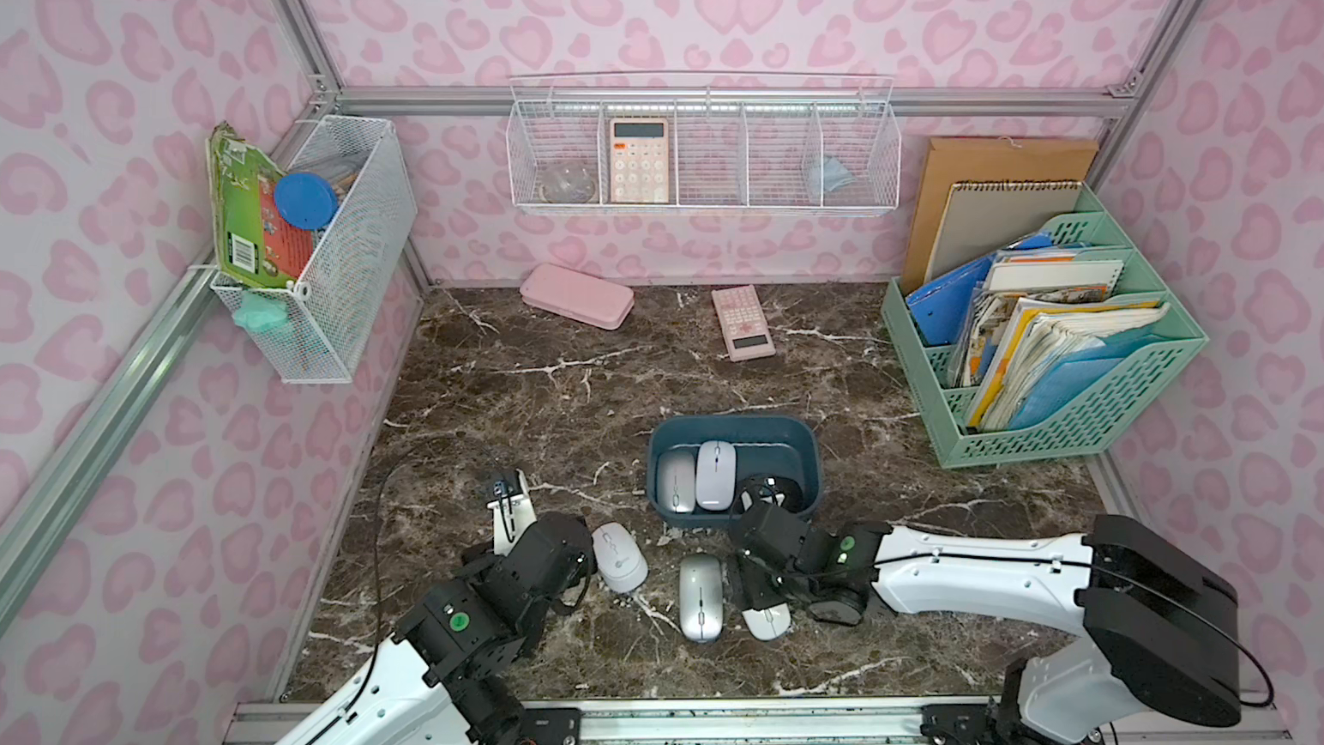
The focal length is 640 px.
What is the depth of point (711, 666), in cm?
80.7
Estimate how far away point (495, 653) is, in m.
0.534
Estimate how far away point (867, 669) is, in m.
0.804
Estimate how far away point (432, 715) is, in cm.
51.8
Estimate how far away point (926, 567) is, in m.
0.551
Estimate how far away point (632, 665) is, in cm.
80.7
